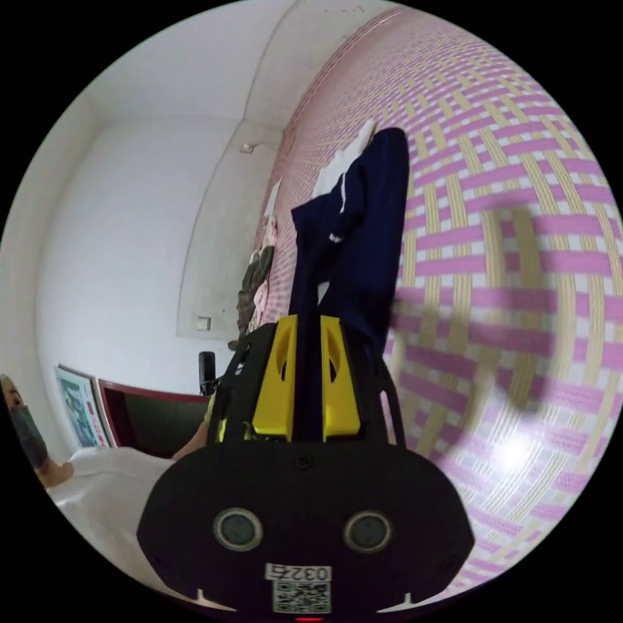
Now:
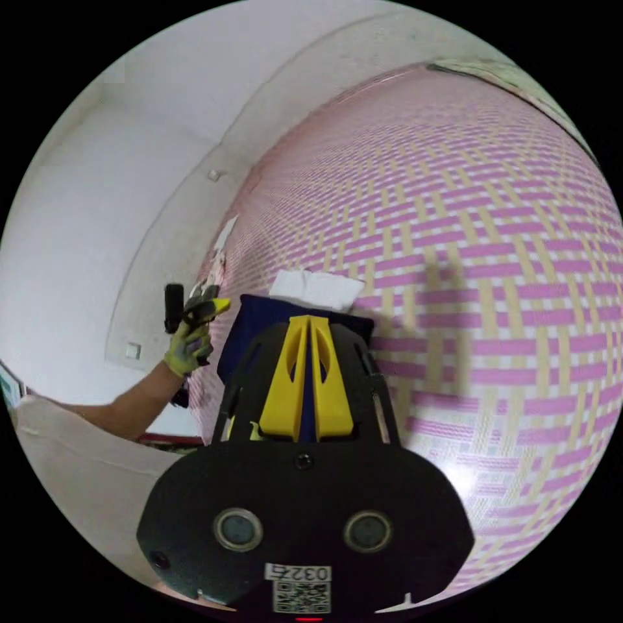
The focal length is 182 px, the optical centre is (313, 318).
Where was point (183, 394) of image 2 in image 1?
hidden
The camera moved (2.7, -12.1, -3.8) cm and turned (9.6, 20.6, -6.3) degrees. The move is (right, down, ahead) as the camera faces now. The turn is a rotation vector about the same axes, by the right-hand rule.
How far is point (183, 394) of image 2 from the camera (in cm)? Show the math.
In image 1: hidden, so can't triangulate
Depth: about 81.9 cm
